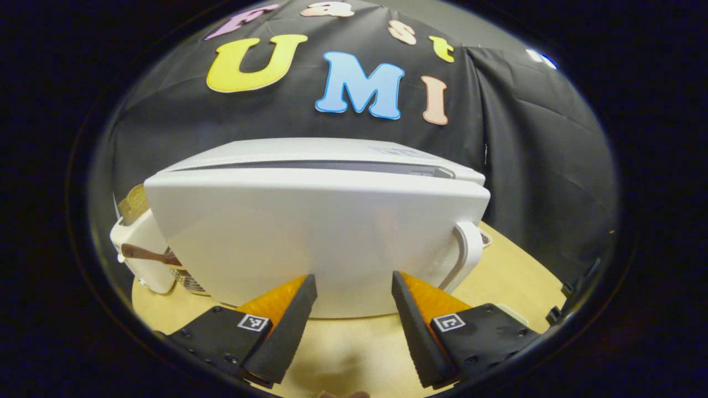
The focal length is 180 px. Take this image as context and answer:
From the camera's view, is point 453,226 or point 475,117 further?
point 475,117

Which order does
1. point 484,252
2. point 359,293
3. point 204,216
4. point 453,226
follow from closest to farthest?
1. point 204,216
2. point 453,226
3. point 359,293
4. point 484,252

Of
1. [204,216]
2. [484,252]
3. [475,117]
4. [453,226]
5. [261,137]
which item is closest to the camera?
[204,216]

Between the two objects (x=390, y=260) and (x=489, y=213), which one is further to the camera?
(x=489, y=213)

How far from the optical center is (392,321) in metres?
0.241

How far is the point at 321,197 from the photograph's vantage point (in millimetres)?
119

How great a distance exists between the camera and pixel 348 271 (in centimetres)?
16.1

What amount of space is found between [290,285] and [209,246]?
0.321ft

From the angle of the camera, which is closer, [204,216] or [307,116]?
[204,216]

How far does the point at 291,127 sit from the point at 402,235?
57.8 centimetres

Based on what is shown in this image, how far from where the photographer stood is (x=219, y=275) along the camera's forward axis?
0.151m

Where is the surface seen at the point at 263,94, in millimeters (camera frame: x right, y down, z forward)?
(-304, -411, 423)

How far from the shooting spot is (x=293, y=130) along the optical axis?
1.798ft

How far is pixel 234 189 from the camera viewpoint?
0.351ft

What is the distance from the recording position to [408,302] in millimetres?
96

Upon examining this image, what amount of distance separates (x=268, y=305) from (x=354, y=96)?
71.8 centimetres

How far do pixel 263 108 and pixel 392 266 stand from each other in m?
0.623

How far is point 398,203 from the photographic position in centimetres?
12.9

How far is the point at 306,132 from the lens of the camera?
0.571m

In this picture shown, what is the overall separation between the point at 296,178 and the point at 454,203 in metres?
0.130

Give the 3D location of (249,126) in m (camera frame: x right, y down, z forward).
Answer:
(-0.351, -0.290, 0.462)

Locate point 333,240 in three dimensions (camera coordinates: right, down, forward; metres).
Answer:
(-0.017, 0.035, 0.139)

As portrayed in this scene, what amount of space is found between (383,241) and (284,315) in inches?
4.02
